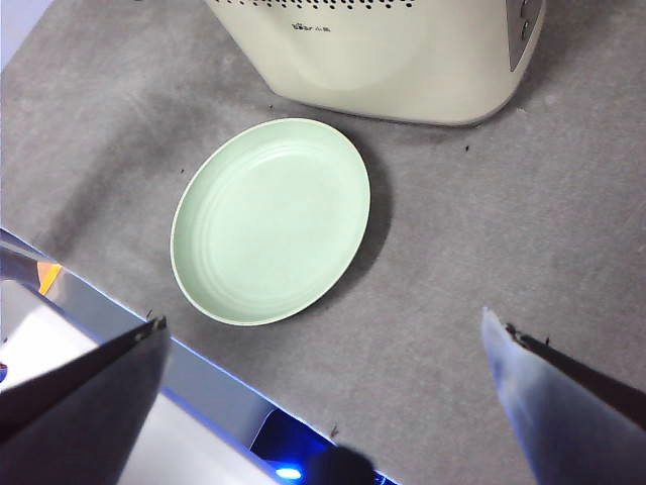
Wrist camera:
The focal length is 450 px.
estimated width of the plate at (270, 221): 19.9 cm.
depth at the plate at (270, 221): 42.5 cm.
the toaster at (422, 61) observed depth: 31.7 cm.
